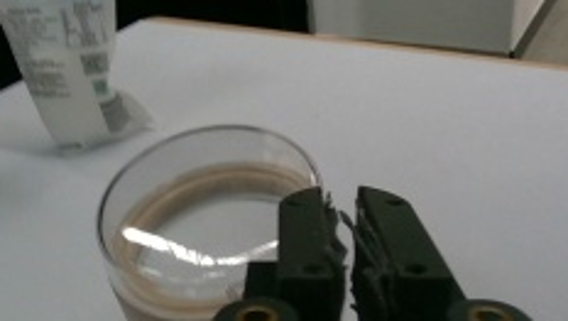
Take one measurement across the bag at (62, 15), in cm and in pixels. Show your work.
True size ≈ 8.3 cm
Edges: (6, 32), (114, 0)
Size in the image = √((114 − 6)² + (32 − 0)²) = 113 px
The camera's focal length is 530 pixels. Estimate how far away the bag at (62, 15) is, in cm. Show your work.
Distance from the camera = focal length × true size ÷ size in the image = 530 × 8.3 ÷ 113 = 38.9 cm
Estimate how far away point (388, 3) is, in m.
1.805
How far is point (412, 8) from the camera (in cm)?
177.4
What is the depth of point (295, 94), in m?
0.458
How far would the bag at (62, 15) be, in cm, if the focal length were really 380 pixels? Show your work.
Distance from the camera = focal length × true size ÷ size in the image = 380 × 8.3 ÷ 113 = 27.9 cm
